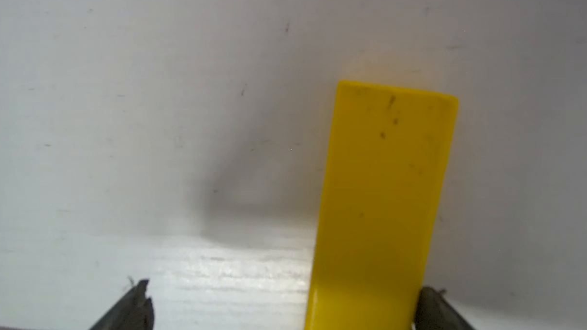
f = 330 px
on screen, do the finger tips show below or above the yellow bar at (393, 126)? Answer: Below
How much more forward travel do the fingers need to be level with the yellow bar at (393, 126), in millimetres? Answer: 13 millimetres
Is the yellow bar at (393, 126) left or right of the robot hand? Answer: Right
